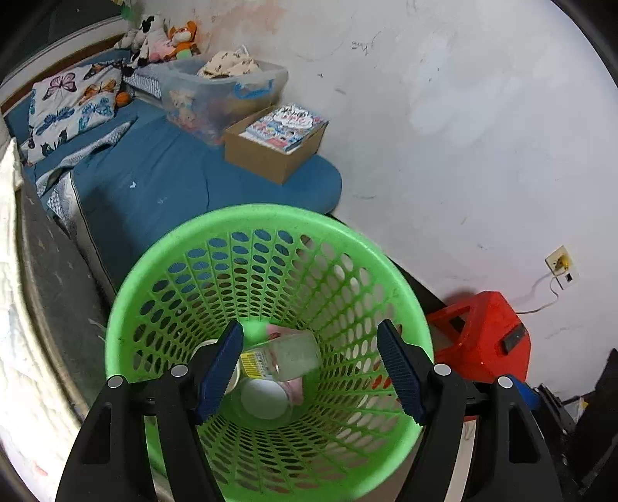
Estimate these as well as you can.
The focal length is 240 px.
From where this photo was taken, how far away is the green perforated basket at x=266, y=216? 22.0 cm, roughly.
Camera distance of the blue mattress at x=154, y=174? 55.4 cm or so.
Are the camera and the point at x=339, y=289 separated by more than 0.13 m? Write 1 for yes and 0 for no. 1
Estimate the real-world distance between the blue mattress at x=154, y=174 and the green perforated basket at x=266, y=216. My estimate is 56.9 cm.
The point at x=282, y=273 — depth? Estimated at 29.6 cm.
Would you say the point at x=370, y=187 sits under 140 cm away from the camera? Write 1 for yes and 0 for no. 1
